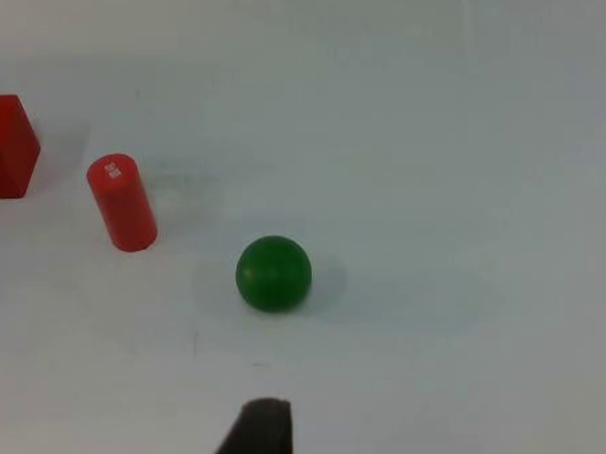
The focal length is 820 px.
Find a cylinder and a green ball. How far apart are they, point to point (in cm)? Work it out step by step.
Cylinder: pixel (122, 202), depth ≈ 47.6 cm
Green ball: pixel (273, 271), depth ≈ 45.6 cm
Gap across the image ≈ 9.7 cm
Depth gap = 47.6 − 45.6 = 2.0 cm
Total distance = √(gap across the image² + depth gap²) = √(9.7² + 2.0²) = 9.9 cm
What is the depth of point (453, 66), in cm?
62.0
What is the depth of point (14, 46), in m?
0.655
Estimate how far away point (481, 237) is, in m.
0.509
